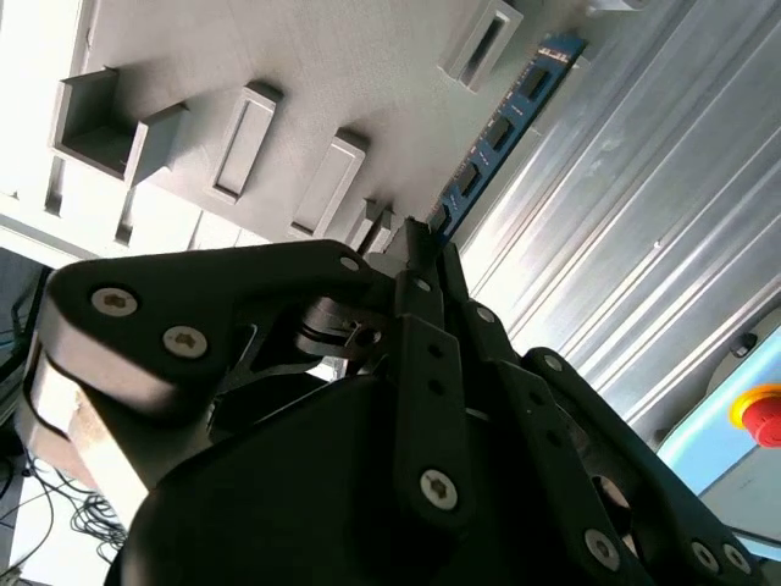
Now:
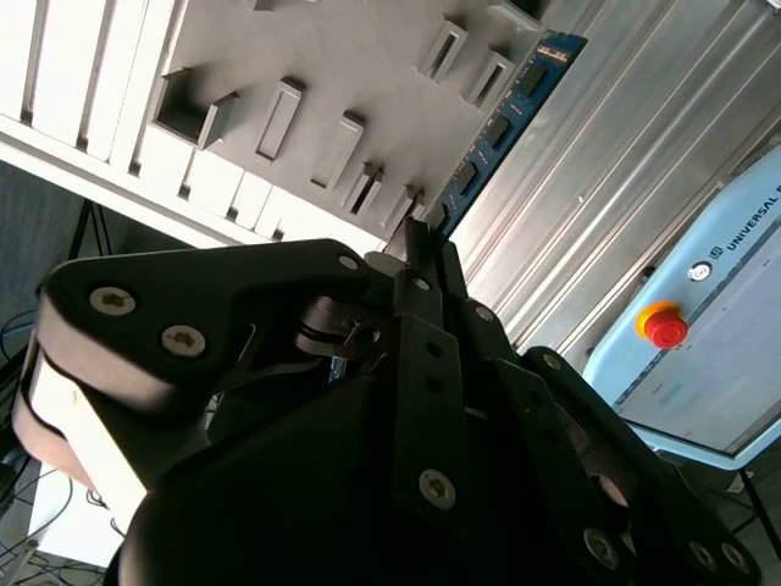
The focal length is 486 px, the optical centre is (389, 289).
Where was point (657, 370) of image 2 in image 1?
[747, 464]
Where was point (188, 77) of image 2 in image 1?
[115, 81]
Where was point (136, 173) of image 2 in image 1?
[55, 211]
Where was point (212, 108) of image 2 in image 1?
[141, 126]
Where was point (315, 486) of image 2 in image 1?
on the gripper
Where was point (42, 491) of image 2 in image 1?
[21, 521]
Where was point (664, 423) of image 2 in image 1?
[750, 522]
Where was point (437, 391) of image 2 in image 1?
on the gripper
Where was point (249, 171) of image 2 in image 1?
[209, 211]
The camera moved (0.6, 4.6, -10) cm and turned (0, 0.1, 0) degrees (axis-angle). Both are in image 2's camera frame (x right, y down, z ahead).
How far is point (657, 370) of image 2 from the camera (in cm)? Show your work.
In image 1: (747, 464)
Lens distortion: small
Corrected for the turn = (747, 464) rotated by (0, -0.1, 0) degrees = (746, 464)
Disparity in y = 464 − 370 = 94 px
Pixels from centre = 464 − 289 = 175 px
Depth = (focal length × move down − pixels from centre × move ahead) / disparity = (486 × 4.6 − 175 × (-10)) / 94 = (2235.6 − (-1750)) / 94 = 3985.6 / 94 = 42.4 cm
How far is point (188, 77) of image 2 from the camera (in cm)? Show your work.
In image 1: (115, 81)
Lens distortion: small
Corrected for the turn = (115, 81) rotated by (0, -0.1, 0) degrees = (114, 81)
Disparity in x = 114 − 188 = -74 px
Pixels from centre = 114 − 389 = -275 px
Depth = (focal length × move right − pixels from centre × move ahead) / disparity = (486 × 0.6 − (-275) × (-10)) / (-74) = (291.6 − 2750) / (-74) = -2458.4 / (-74) = 33.2 cm
